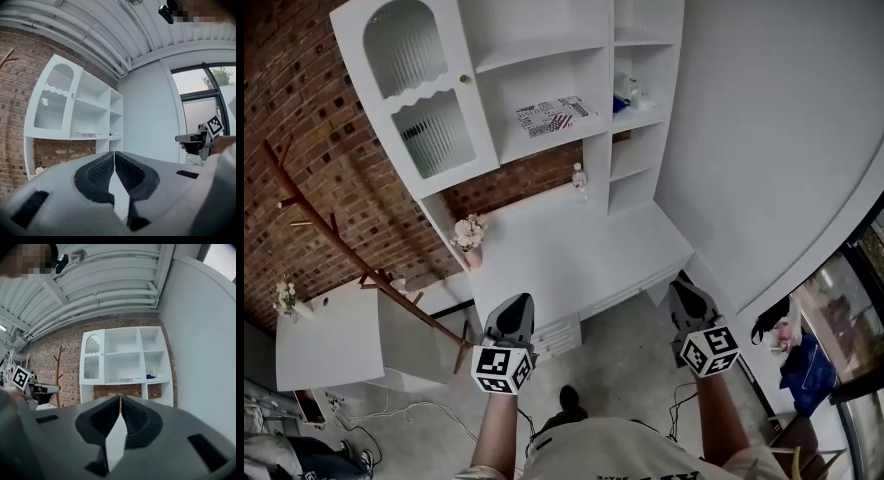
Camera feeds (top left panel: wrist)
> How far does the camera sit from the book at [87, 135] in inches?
24.0 inches
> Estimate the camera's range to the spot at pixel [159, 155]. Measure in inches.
35.0 inches
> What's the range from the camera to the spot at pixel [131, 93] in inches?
55.5 inches
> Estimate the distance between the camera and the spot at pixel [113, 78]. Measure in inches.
61.4 inches
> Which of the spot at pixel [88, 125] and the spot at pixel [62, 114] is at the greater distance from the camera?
the spot at pixel [88, 125]
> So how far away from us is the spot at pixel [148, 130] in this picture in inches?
42.1 inches
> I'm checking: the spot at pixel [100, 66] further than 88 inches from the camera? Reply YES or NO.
NO
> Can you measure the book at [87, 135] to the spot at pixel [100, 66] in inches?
54.9 inches
